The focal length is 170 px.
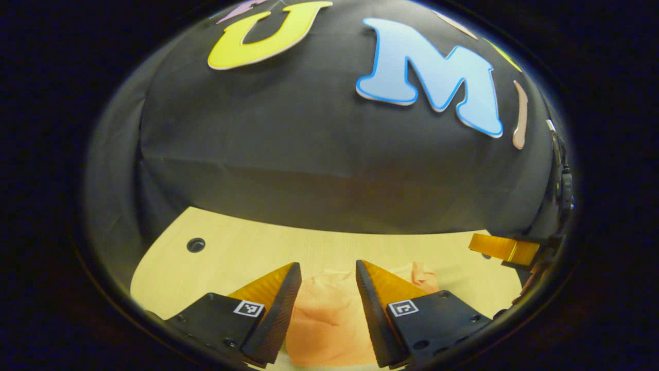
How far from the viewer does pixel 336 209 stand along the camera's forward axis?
40.6 centimetres

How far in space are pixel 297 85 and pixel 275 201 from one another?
310 millimetres

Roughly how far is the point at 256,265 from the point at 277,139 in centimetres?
30.9

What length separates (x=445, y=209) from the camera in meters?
0.368

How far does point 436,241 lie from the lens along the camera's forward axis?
393 mm

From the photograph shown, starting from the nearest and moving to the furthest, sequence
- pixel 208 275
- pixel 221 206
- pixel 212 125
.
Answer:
pixel 208 275 < pixel 212 125 < pixel 221 206

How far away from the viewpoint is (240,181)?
1.203 feet

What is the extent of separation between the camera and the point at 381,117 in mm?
302

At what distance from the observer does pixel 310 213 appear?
411mm

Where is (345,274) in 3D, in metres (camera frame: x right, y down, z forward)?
(0.033, 0.199, 0.295)

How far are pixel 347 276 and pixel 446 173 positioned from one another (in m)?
0.340

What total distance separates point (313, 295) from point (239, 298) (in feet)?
0.745

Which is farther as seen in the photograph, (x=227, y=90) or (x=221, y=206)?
(x=221, y=206)

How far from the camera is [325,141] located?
1.077 ft

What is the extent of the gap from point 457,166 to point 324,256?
1.301ft

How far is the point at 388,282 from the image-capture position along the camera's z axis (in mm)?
95

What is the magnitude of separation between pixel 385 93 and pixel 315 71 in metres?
0.153

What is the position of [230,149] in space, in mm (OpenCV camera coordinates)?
(-234, -107, 327)

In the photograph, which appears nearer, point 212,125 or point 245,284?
point 245,284

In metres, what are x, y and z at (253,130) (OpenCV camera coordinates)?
(-0.167, -0.147, 0.311)

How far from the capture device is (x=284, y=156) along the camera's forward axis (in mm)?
341

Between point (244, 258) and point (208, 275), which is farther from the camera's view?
point (244, 258)

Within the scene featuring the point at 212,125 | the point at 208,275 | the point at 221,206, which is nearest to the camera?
the point at 208,275
